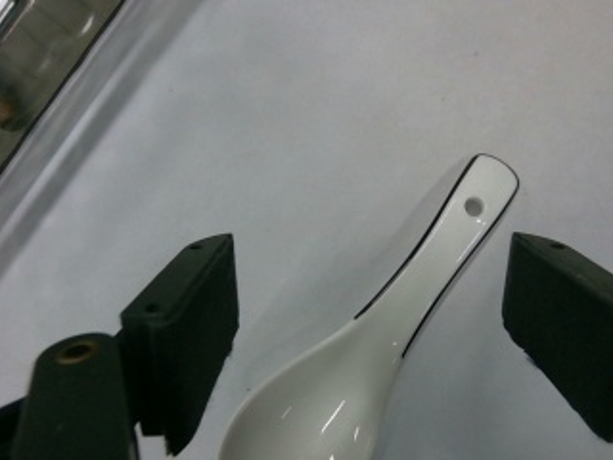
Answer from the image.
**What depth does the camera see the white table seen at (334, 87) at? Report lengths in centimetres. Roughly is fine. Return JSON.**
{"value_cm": 14}

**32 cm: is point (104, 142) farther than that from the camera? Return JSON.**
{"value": false}

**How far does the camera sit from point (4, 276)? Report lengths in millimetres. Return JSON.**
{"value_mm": 158}

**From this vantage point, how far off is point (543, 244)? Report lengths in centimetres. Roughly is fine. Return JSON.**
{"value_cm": 9}

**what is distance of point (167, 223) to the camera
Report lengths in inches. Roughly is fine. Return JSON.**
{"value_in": 6}

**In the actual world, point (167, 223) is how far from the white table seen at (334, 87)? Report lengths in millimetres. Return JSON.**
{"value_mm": 75}

